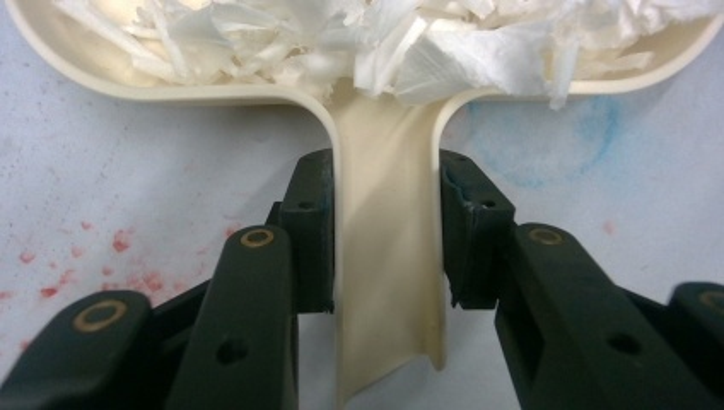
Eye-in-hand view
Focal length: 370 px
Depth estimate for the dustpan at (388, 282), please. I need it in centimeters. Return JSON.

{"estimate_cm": 9.9}

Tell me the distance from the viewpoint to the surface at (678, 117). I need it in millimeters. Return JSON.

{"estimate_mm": 112}

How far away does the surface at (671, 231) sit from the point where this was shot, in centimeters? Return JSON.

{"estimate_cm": 11.4}

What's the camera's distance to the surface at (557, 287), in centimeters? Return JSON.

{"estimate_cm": 5.7}

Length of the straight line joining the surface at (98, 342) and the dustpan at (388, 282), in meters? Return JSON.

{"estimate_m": 0.066}

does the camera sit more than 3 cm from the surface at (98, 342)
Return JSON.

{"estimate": true}

